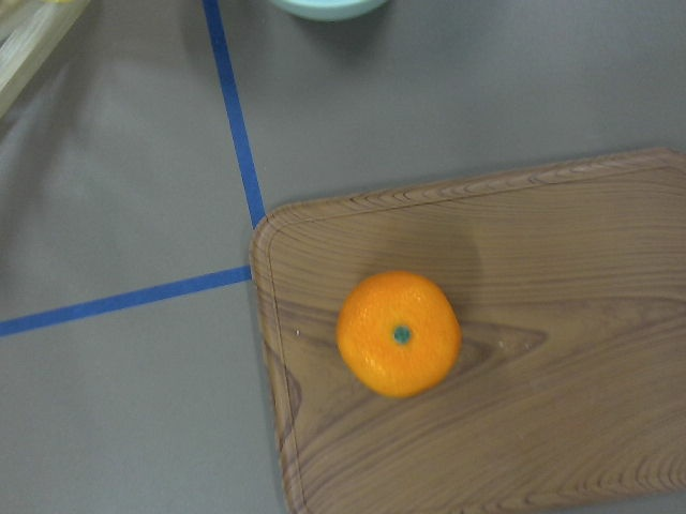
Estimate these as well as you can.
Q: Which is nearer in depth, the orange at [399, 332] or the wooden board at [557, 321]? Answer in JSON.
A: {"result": "orange"}
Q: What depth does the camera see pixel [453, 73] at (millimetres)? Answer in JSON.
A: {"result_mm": 337}
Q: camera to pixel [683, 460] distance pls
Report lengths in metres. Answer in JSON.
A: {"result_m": 0.315}
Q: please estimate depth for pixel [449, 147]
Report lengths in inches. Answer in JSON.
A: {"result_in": 13.2}
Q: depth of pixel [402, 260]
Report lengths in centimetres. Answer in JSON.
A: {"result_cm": 32.4}
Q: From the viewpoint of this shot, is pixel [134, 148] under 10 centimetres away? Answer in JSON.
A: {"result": false}
